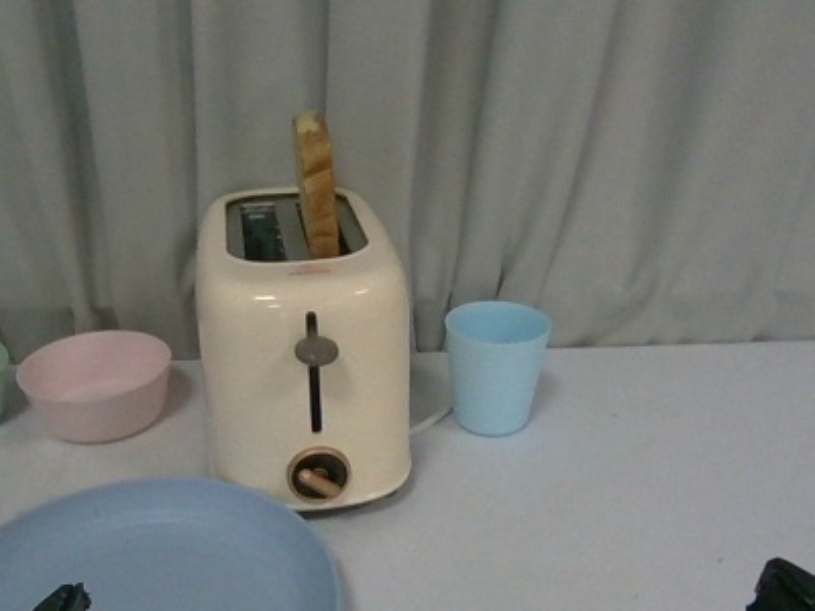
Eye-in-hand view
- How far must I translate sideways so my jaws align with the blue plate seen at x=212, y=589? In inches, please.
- 2.8 in left.
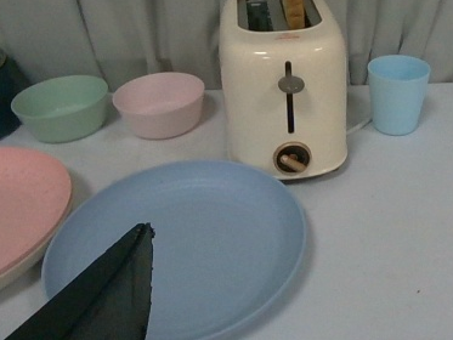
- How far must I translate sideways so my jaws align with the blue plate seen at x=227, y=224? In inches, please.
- 2.8 in left.
